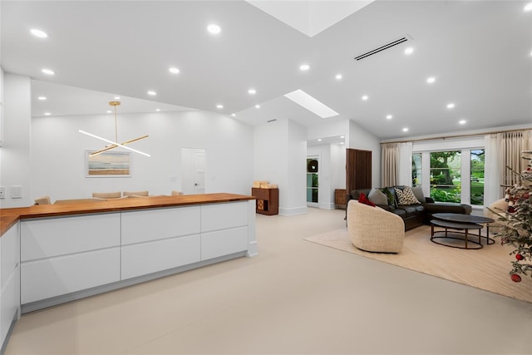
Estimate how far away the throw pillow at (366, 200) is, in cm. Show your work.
Edges: (360, 192), (374, 206)
True size: about 34.4 cm
Size in the image = sqrt((374 - 360)^2 + (206 - 192)^2) = 20 px
Focal length: about 240 px
Distance = focal length * true size / size in the image = 240 * 34.4 / 20 = 412.8 cm
